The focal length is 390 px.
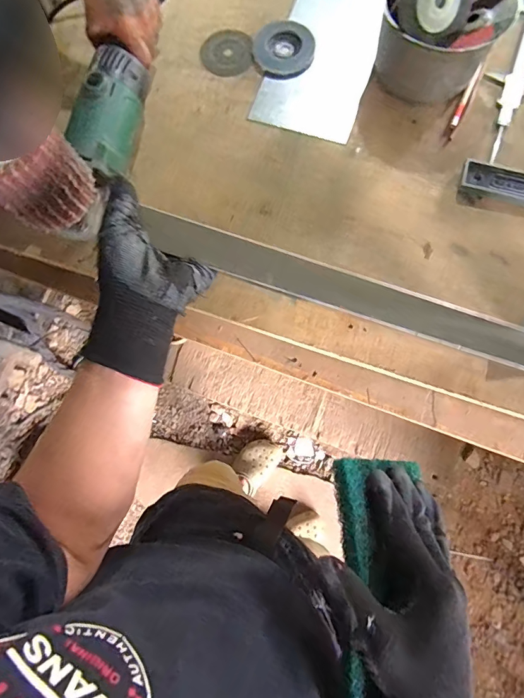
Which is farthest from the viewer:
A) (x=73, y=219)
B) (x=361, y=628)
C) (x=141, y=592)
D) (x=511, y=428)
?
(x=511, y=428)

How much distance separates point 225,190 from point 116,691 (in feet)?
1.817

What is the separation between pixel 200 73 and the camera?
62.0 centimetres

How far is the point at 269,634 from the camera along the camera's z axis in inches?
11.13

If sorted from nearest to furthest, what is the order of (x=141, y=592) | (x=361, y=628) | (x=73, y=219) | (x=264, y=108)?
(x=361, y=628), (x=141, y=592), (x=73, y=219), (x=264, y=108)

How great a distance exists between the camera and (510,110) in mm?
576

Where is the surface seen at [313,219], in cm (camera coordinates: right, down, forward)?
(7.3, -18.4, 55.8)

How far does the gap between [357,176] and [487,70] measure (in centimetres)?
26.6

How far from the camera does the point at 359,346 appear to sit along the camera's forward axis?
513mm

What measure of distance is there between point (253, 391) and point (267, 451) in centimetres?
20.0

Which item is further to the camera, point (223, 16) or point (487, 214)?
point (223, 16)

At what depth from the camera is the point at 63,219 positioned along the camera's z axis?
1.477 ft

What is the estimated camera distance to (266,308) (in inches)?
20.92

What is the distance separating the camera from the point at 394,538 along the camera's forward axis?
0.290m

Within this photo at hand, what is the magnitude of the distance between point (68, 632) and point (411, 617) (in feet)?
0.691

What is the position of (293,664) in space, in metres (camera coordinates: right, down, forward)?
(0.022, 0.220, 0.275)

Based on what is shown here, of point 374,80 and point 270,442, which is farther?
point 270,442

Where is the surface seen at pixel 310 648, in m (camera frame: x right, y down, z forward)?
(0.037, 0.230, 0.304)

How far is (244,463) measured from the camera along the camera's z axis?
4.114ft

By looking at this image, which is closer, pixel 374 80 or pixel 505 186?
pixel 505 186

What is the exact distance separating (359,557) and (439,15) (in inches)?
24.75

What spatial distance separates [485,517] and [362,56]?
1.306 metres

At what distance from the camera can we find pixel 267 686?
245 millimetres
